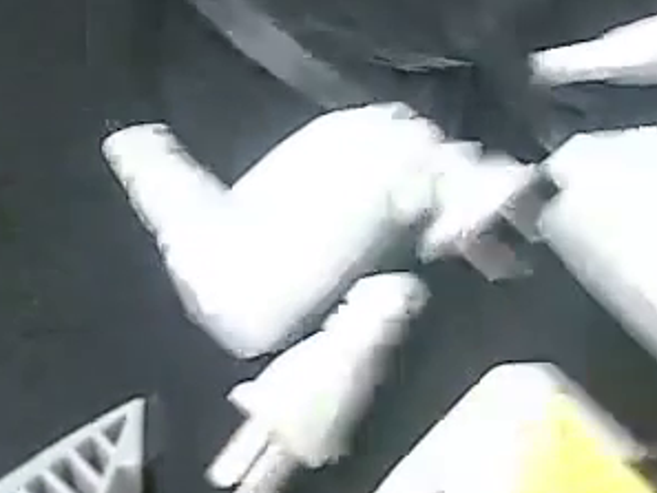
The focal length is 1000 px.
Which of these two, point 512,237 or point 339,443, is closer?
point 339,443

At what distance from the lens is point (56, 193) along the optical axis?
0.235 meters

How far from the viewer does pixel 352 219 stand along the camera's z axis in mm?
213

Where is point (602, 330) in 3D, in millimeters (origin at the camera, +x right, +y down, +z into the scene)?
(58, 18, 224)

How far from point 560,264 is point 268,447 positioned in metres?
0.078

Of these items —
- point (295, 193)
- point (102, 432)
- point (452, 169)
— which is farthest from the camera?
point (452, 169)

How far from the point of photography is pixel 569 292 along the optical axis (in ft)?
0.745

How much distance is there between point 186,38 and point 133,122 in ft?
0.090

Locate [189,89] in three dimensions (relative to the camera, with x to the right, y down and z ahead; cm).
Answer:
(-3.4, -3.9, 24.8)

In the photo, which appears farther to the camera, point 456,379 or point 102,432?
point 456,379

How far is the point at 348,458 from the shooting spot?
21.1 cm

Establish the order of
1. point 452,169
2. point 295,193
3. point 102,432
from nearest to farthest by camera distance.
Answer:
point 102,432, point 295,193, point 452,169

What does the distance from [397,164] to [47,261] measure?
0.083 m

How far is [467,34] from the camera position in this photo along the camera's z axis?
0.255 meters

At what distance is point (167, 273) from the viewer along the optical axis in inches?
8.93

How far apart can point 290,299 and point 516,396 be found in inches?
1.92

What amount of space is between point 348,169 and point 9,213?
83 mm

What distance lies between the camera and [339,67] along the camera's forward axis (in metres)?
0.251

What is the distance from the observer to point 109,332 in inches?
8.69

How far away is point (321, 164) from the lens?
0.688 ft

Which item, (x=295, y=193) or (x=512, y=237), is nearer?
(x=295, y=193)

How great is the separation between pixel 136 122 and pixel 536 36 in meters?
0.100

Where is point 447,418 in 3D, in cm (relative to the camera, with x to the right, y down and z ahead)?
(2.4, 3.5, 20.5)
